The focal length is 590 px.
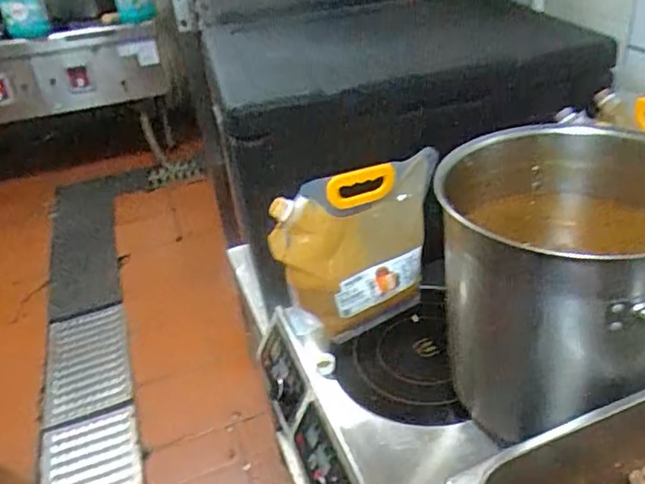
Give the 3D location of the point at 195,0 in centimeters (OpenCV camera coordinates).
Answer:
(-29.6, -56.4, 139.8)

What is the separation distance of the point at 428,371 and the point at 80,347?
78.59 inches

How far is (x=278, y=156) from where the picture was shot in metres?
0.874

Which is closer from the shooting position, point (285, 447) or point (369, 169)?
point (369, 169)

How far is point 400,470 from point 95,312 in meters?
2.203

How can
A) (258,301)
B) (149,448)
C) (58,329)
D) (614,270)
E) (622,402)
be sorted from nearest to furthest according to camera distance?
(614,270)
(622,402)
(258,301)
(149,448)
(58,329)

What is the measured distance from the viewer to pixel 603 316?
0.552 meters

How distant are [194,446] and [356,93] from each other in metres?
1.502

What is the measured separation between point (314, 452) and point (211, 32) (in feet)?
3.399

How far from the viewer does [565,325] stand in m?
0.607

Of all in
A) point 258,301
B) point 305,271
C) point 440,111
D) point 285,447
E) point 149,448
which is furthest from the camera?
point 149,448

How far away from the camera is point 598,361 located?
23.84 inches

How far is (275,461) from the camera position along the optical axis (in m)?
1.813

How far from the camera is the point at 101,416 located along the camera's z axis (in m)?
2.184

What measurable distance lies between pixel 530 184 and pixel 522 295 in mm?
236

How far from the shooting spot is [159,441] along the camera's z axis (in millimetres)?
2175

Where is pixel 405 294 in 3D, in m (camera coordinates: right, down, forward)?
(0.132, 0.083, 0.932)

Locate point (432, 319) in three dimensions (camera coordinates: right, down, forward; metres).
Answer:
(0.178, 0.125, 0.949)

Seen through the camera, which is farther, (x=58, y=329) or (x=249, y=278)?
(x=58, y=329)

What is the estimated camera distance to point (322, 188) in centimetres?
84.1

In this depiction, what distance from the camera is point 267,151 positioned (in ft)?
2.891

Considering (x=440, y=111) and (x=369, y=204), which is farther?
(x=440, y=111)

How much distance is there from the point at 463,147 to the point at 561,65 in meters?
0.466
